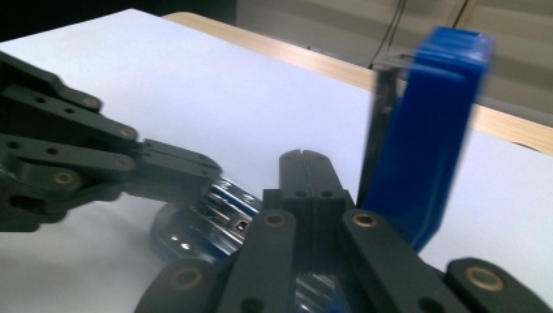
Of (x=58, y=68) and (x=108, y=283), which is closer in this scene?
(x=108, y=283)

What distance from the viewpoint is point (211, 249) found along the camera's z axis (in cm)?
14.3

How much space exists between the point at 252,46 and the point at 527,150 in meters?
0.348

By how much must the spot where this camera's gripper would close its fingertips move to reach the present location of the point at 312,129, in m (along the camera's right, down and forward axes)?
(0.023, -0.030, 0.138)

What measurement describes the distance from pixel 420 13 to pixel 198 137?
4.137ft

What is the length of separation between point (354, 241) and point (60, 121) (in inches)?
5.00

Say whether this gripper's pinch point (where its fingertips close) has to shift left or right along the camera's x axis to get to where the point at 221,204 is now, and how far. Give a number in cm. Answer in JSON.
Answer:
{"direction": "left", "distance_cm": 3.9}

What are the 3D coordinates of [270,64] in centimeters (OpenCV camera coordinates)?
(-0.6, -10.9, 33.8)

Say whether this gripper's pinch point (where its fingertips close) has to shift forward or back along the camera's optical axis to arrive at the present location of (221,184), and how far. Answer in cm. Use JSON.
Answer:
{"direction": "forward", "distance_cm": 5.7}

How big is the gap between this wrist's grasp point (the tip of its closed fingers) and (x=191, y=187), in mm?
59

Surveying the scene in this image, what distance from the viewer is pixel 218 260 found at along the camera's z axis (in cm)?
13.8

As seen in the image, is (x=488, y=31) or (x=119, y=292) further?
(x=488, y=31)

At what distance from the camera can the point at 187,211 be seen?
15.0 cm

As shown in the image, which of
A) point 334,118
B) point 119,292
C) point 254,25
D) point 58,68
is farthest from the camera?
point 254,25

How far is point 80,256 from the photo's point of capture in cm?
15.3

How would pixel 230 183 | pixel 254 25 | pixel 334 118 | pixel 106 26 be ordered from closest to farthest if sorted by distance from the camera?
1. pixel 230 183
2. pixel 334 118
3. pixel 106 26
4. pixel 254 25

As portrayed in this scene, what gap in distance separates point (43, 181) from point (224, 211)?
0.081 meters

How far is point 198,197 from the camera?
0.484ft

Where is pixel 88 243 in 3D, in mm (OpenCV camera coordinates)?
(-106, 49, 159)

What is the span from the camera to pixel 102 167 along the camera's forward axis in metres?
0.109

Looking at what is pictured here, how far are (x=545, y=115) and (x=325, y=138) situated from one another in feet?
4.578

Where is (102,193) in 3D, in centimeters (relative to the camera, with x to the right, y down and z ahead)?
(-6.9, 1.5, 11.2)

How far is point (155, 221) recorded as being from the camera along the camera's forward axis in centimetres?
15.5

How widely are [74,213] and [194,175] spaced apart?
0.309ft

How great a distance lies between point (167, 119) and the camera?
247 mm

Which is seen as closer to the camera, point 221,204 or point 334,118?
point 221,204

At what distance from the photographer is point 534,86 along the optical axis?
1114 millimetres
